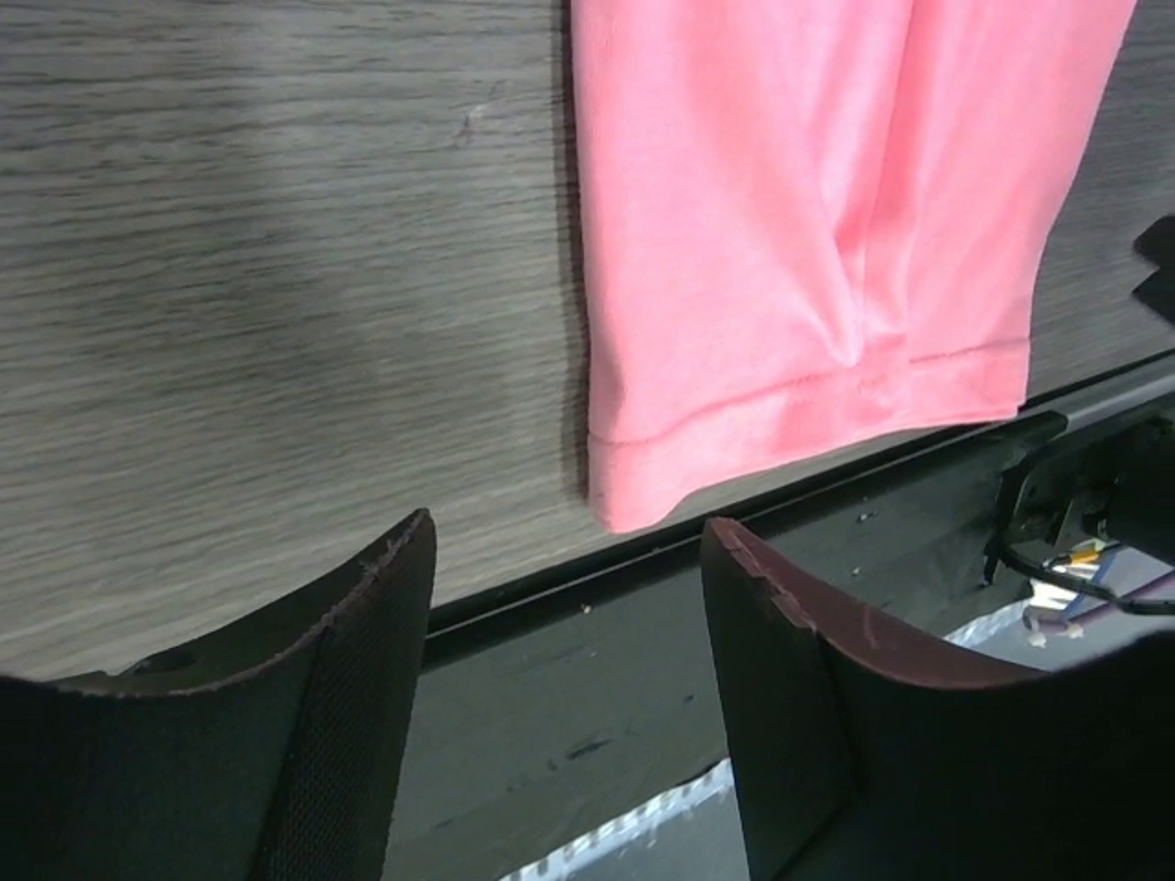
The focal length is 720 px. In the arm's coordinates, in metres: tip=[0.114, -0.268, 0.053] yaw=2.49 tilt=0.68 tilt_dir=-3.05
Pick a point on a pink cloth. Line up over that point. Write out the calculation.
Pink cloth: pixel (827, 182)
Spot straight below the gripper: (491, 457)
Gap right in the picture ≈ 0.100 m
Gap up in the picture ≈ 0.061 m
Picture right, in the arm's axes = (cos(yaw), sin(yaw)) = (cos(2.49), sin(2.49)) = (-0.795, 0.606)
Picture up, in the arm's axes = (-sin(yaw), cos(yaw)) = (-0.606, -0.795)
Move = gap right × picture right + gap up × picture up = 0.100 × (-0.795, 0.606) + 0.061 × (-0.606, -0.795) = (-0.116, 0.012) m
New position = tip + move = (0.114, -0.268) + (-0.116, 0.012) = (-0.002, -0.256) m
Distance to move = √((-0.116)² + 0.012²) = 0.117 m
Lined up before the move (within 0.02 m)? 0.117 ≥ 0.02, so no
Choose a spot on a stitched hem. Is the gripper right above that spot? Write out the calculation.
Stitched hem: pixel (801, 421)
Spot straight below the gripper: (491, 457)
Gap right in the picture ≈ 0.095 m
Gap up in the picture ≈ -0.006 m (measured in the arm's xy plane; from this camera angle, the point appears above the landing spot)
Picture right, in the arm's axes = (cos(yaw), sin(yaw)) = (cos(2.49), sin(2.49)) = (-0.795, 0.606)
Picture up, in the arm's axes = (-sin(yaw), cos(yaw)) = (-0.606, -0.795)
Move = gap right × picture right + gap up × picture up = 0.095 × (-0.795, 0.606) + (-0.006) × (-0.606, -0.795) = (-0.072, 0.062) m
New position = tip + move = (0.114, -0.268) + (-0.072, 0.062) = (0.042, -0.206) m
Distance to move = √((-0.072)² + 0.062²) = 0.095 m
Lined up (within 0.02 m)? 0.095 ≥ 0.02, so no
